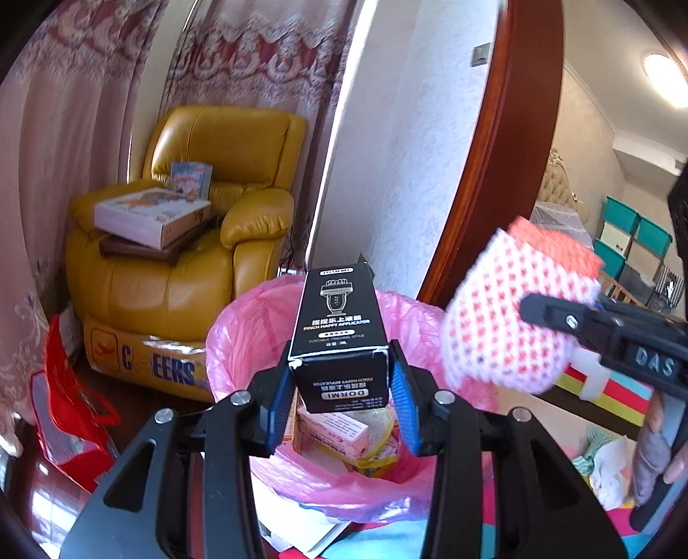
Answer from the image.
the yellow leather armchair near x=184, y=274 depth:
25.9 inches
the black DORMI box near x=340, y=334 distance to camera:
4.0 inches
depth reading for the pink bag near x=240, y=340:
7.7 inches
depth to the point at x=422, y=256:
32.4 inches
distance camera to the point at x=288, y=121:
45.4 inches
